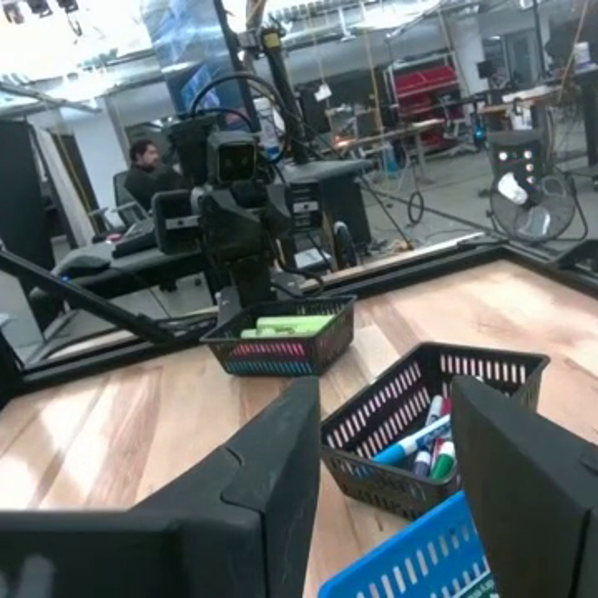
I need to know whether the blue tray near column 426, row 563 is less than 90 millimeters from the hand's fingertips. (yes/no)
no
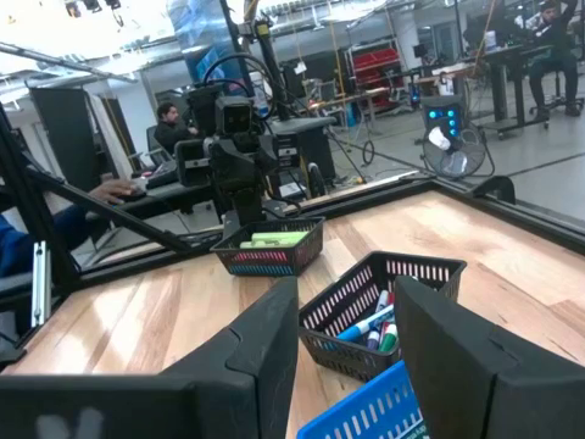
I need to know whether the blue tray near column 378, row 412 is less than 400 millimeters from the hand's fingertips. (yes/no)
yes
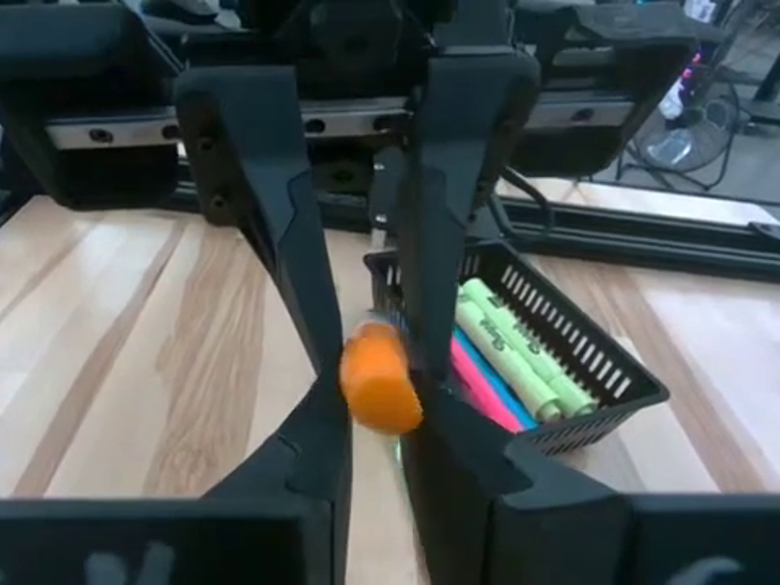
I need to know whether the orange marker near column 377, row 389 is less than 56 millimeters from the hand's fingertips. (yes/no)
yes
